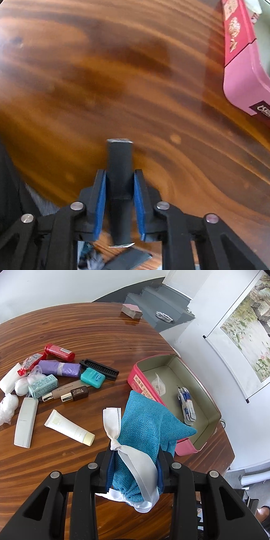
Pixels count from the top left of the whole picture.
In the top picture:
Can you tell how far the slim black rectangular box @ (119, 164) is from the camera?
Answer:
Roughly 11.2 centimeters.
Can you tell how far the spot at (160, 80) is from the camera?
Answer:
Roughly 14.3 centimeters.
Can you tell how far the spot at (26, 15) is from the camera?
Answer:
Roughly 14.5 centimeters.
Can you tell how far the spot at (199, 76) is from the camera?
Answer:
Roughly 14.8 centimeters.
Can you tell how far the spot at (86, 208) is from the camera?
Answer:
Roughly 7.4 centimeters.
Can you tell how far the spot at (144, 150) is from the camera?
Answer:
Roughly 13.2 centimeters.
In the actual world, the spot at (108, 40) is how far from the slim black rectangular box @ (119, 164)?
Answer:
Roughly 12.3 centimeters.
